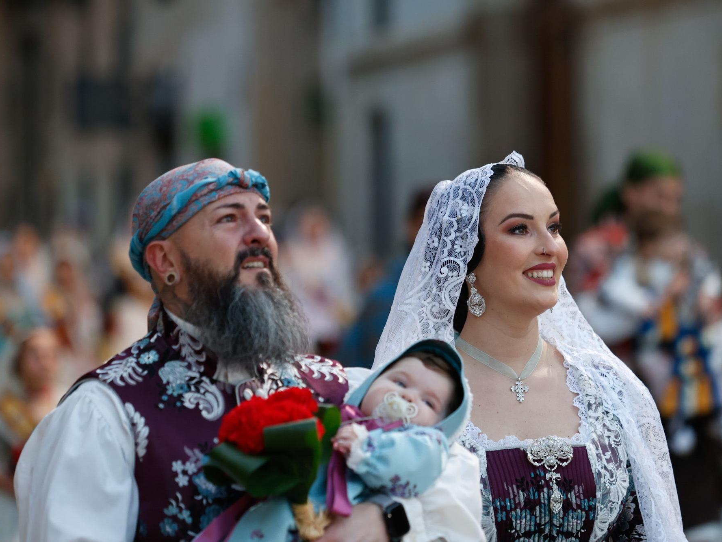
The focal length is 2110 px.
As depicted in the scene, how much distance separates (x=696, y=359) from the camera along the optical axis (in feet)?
41.6

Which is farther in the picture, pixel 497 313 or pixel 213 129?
pixel 213 129

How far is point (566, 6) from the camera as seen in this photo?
2471 cm

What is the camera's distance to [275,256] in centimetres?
647

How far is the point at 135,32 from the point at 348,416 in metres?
41.1

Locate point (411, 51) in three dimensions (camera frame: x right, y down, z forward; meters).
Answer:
(0.74, -3.21, 30.92)

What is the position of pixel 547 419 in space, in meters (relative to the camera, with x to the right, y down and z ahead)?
(0.57, 0.46, 6.50)

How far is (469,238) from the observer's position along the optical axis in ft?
21.5

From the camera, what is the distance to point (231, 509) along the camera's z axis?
5.35m

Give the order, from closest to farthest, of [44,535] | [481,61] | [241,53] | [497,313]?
1. [44,535]
2. [497,313]
3. [481,61]
4. [241,53]

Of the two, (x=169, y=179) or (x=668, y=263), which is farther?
(x=668, y=263)

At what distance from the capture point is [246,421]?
5.00 m

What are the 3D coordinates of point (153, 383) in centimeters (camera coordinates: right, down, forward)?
(-57, 31, 583)

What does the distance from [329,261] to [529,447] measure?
18.9 metres

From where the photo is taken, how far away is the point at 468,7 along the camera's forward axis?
27.7 m

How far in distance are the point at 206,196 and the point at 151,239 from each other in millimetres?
256

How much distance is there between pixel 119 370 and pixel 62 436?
13.6 inches

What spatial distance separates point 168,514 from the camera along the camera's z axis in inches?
218

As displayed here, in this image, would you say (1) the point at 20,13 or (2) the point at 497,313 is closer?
(2) the point at 497,313

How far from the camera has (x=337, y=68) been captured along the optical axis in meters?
34.6

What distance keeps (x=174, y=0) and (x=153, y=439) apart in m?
36.3

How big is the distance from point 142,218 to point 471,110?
2167 cm

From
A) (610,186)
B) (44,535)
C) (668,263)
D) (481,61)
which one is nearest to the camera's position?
(44,535)
